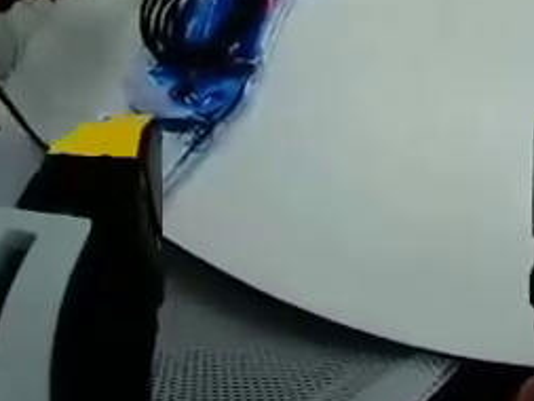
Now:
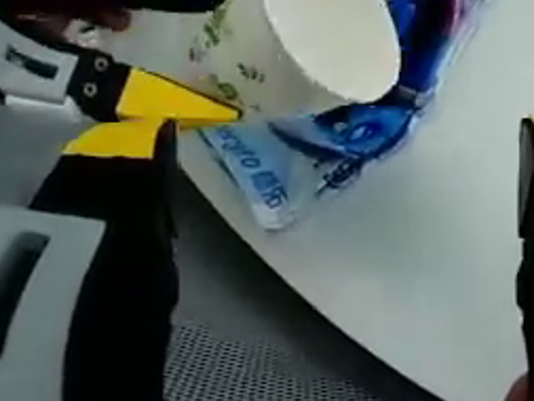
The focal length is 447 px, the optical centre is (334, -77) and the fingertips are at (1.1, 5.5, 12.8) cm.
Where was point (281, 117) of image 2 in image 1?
[141, 96]
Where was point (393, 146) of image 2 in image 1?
[235, 109]
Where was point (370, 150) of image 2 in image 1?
[217, 115]
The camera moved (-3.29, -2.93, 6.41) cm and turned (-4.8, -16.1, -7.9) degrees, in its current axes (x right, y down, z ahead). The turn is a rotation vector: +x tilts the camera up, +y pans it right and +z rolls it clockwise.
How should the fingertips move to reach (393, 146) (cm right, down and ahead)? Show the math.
Match in image 1: (235, 109)
Lens distortion: too large to triangulate
Depth by eye ~ 22.3 cm
Right of the camera ~ 3.2 cm
Down from the camera ~ 12.3 cm
From the fingertips = (right, down, depth) - fingertips = (3.2, 12.3, 22.3) - (1.1, 5.5, 12.8) = (2.1, 6.8, 9.5) cm
Between the fingers? no
